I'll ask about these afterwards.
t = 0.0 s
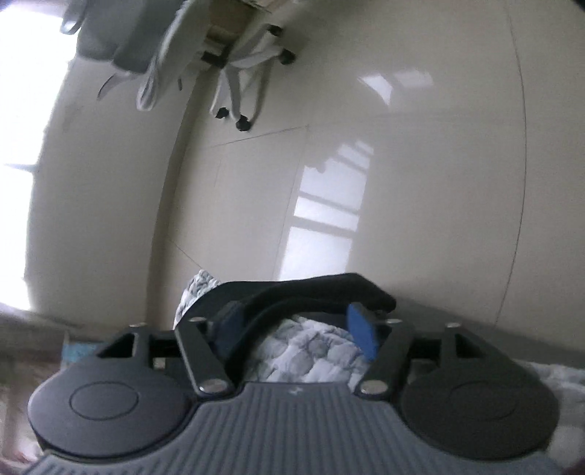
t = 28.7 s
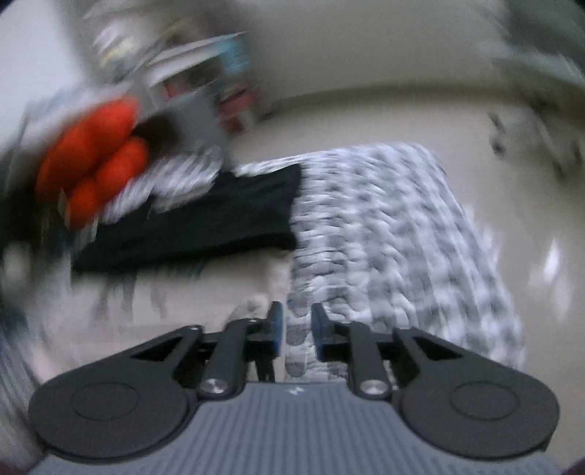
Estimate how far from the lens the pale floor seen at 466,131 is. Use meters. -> 1.124 m
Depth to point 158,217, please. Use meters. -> 0.387 m
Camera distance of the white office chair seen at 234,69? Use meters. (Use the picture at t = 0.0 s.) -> 0.979 m
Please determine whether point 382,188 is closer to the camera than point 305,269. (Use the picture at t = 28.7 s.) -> no
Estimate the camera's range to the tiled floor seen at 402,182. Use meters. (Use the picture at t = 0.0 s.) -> 0.490 m
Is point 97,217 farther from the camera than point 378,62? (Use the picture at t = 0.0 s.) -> yes
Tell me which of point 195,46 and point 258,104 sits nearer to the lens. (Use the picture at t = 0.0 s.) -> point 195,46
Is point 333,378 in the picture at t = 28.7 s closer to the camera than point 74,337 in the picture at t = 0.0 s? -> yes
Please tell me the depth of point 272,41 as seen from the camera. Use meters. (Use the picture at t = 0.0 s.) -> 1.001 m
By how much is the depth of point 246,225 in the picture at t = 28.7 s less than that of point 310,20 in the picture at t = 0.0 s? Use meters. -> 0.530 m
